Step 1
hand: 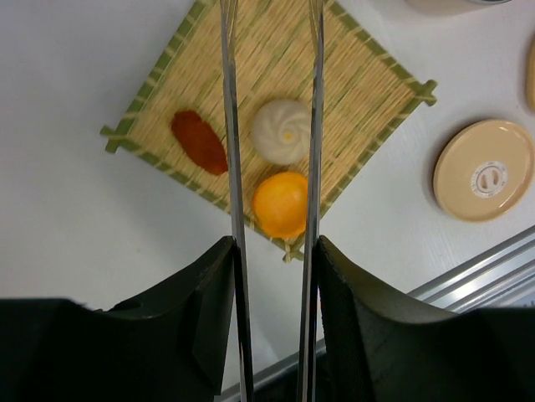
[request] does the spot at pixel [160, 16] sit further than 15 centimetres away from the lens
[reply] Yes
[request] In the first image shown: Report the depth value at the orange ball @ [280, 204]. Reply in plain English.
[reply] Its depth is about 30.8 centimetres.
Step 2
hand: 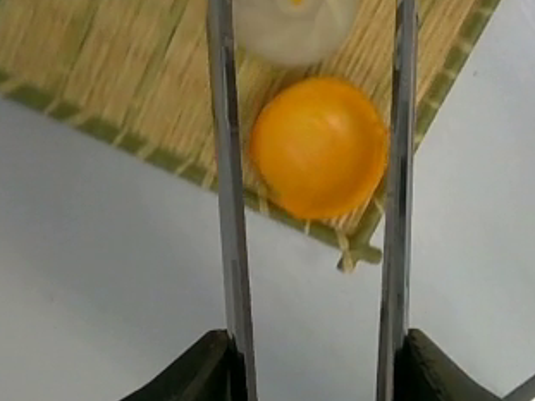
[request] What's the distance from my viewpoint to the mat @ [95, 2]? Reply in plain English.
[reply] About 31.2 centimetres from the camera.
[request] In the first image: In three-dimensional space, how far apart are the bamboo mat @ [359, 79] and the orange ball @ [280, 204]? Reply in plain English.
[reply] approx 13.9 centimetres
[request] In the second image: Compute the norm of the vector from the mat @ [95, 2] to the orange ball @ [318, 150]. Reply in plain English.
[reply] About 11.9 centimetres, straight-line.
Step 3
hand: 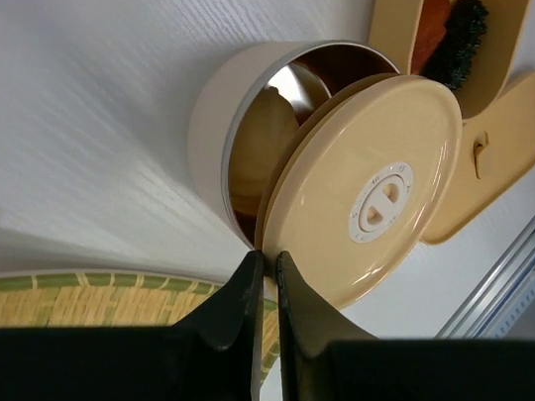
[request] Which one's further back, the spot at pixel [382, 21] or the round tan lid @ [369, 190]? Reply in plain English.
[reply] It's the spot at pixel [382, 21].
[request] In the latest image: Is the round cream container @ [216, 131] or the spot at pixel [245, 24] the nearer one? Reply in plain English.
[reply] It looks like the round cream container @ [216, 131] is nearer.
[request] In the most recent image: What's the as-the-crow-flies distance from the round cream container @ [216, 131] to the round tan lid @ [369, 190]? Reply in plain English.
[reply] Straight line: 7.3 centimetres.
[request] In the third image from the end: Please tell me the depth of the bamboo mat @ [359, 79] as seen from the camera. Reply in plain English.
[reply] Roughly 30.5 centimetres from the viewpoint.
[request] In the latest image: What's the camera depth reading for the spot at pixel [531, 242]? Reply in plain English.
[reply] The spot at pixel [531, 242] sits about 46.8 centimetres away.
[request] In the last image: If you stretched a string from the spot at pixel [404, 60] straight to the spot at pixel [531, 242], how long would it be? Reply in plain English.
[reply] Roughly 37.0 centimetres in a straight line.
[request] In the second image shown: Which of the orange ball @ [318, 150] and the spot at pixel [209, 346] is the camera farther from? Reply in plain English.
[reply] It's the orange ball @ [318, 150].
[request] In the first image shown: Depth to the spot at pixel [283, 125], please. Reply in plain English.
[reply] 27.9 centimetres or so.
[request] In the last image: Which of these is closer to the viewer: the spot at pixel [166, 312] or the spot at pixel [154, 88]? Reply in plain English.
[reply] The spot at pixel [154, 88] is closer.
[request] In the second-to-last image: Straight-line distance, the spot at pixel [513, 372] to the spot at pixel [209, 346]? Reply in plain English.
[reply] About 31.2 centimetres, straight-line.
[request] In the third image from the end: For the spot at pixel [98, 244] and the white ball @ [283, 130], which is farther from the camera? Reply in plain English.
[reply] The spot at pixel [98, 244] is farther.
